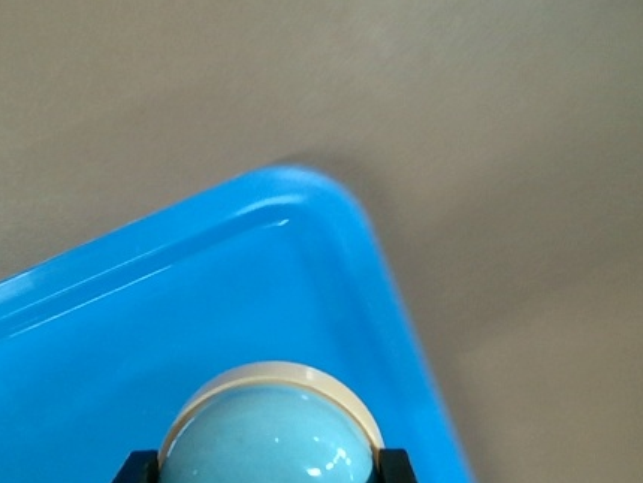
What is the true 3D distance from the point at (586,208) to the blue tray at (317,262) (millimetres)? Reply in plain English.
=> As the crow flies, the point at (586,208) to the blue tray at (317,262) is 126 mm.
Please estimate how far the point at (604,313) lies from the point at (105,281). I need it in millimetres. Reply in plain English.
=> The distance separating the point at (604,313) and the point at (105,281) is roughly 227 mm.
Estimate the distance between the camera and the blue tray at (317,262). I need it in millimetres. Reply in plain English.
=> The distance between the camera and the blue tray at (317,262) comes out to 253 mm.
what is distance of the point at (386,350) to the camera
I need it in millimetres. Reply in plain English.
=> In camera coordinates, the point at (386,350) has a depth of 234 mm.
